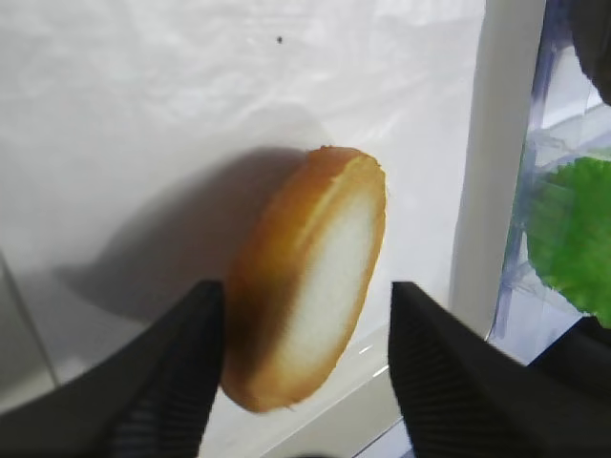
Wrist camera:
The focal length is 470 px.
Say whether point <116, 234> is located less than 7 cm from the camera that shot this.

No.

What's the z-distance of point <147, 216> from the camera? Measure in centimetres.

15.0 cm or so.

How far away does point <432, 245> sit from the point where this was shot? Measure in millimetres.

The camera is 258 mm from point <432, 245>.

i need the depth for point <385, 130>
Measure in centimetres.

Looks like 20.1 cm.

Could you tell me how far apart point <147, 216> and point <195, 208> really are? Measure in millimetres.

That's roughly 16 mm.

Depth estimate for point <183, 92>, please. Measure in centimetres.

The camera is 14.2 cm from point <183, 92>.

